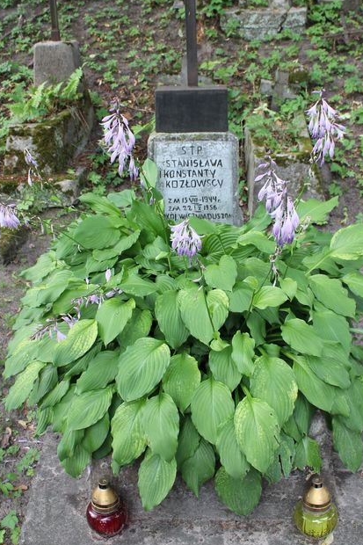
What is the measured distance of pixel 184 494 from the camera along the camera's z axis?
3.02 metres

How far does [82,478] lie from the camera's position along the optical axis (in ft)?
10.5

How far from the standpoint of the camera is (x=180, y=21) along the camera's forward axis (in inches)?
328

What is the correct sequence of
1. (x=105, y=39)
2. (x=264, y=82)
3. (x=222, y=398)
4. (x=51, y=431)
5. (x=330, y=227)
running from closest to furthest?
(x=222, y=398)
(x=51, y=431)
(x=330, y=227)
(x=264, y=82)
(x=105, y=39)

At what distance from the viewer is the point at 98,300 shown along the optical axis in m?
3.10

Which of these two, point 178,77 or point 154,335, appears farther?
point 178,77

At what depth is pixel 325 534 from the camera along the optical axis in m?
2.81

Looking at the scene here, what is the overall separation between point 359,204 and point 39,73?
3976 millimetres

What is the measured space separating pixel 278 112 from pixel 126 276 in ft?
13.3

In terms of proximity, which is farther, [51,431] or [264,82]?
[264,82]

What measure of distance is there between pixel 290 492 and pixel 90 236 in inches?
68.6

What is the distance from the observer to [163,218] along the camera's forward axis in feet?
12.7

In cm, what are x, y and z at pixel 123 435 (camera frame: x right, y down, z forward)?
(-26, 72, 266)

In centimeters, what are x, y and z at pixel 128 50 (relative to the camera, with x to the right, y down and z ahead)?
(-73, -309, 802)

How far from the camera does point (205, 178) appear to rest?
169 inches

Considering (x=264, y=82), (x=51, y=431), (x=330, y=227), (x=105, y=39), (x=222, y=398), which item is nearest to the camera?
(x=222, y=398)

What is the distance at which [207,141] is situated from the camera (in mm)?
4130

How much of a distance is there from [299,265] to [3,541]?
225 centimetres

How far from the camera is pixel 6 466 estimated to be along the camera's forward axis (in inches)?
148

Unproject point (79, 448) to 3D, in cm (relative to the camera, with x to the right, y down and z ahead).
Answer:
(-49, 84, 288)

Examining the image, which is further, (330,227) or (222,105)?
(330,227)

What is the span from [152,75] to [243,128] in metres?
1.86

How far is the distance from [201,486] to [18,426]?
5.13 ft
